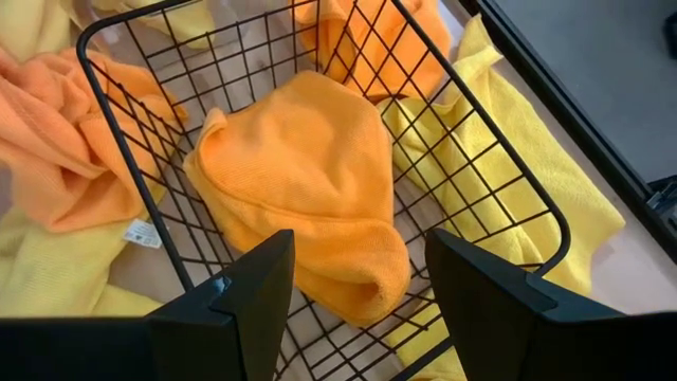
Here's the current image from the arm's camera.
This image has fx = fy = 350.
1. I need the orange towel at pixel (x=288, y=165) lined up with the gripper without moving the gripper. Should I move it left or right, as it appears in the image?
right
2. Advancing 0.07 m: do the gripper fingertips pass the white label? (yes/no)
no
3. Please indicate whether the white label is to the left or right of the robot's gripper in the image.
left
4. In the image, to move the white label to the orange towel at pixel (x=288, y=165), is the direction down or up?
up
